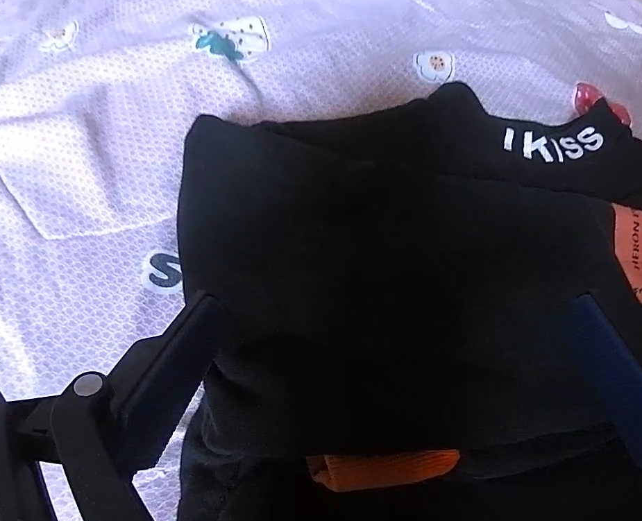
Q: Which of the two, the pink bedspread near (x=83, y=127) or the surface at (x=242, y=467), is further from the camera?
A: The pink bedspread near (x=83, y=127)
Q: Camera distance of the surface at (x=426, y=202)?
A: About 204 mm
Q: Quick one: depth of the surface at (x=433, y=23)?
A: About 315 mm
Q: So how far away from us is the surface at (x=611, y=367) in this picture?
A: About 80 mm
